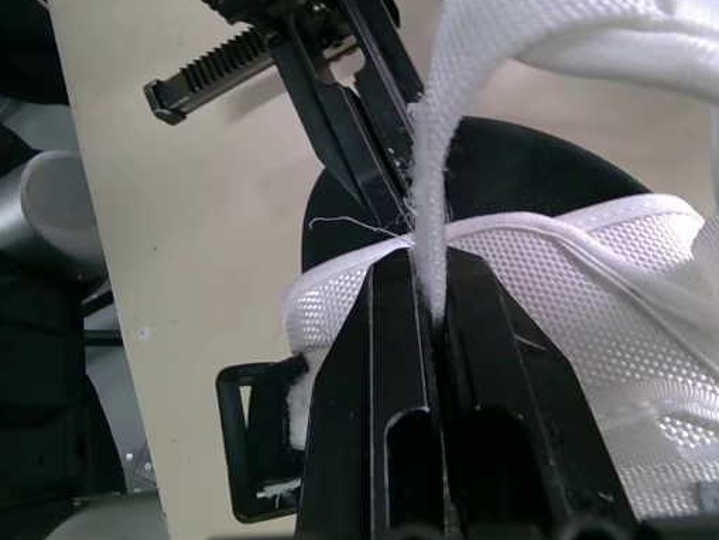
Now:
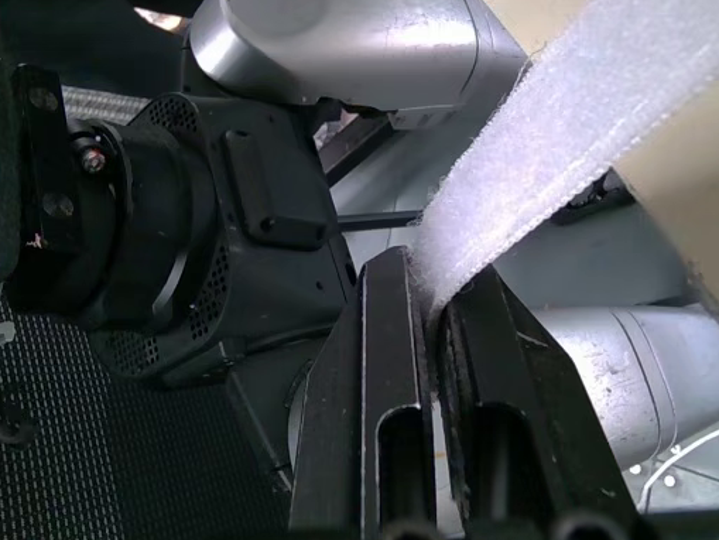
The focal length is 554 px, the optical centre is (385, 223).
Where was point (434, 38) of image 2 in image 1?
hidden
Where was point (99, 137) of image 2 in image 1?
out of view
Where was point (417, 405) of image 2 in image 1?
on the gripper
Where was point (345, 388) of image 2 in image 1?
on the gripper
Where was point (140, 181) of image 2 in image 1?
out of view
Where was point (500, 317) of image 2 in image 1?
on the gripper
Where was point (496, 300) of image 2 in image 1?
on the gripper
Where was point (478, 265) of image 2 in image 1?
moved
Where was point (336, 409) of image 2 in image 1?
on the gripper
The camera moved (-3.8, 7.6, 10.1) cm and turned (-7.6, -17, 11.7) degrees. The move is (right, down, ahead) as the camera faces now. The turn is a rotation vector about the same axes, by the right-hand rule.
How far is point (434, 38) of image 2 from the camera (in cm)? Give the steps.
In image 1: hidden, so can't triangulate
Estimated depth ≈ 29.2 cm
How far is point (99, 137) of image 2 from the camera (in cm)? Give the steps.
In image 1: out of view, so can't triangulate
Estimated depth ≈ 17.9 cm
